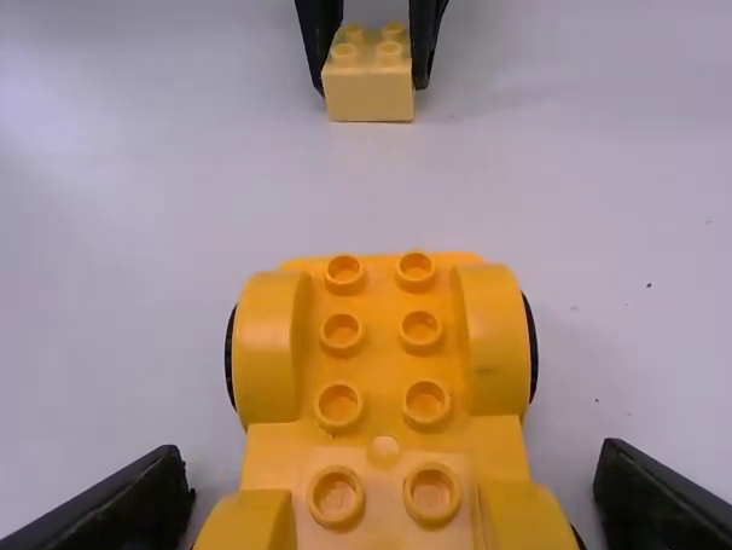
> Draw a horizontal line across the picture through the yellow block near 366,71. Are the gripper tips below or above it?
below
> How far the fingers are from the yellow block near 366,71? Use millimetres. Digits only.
135
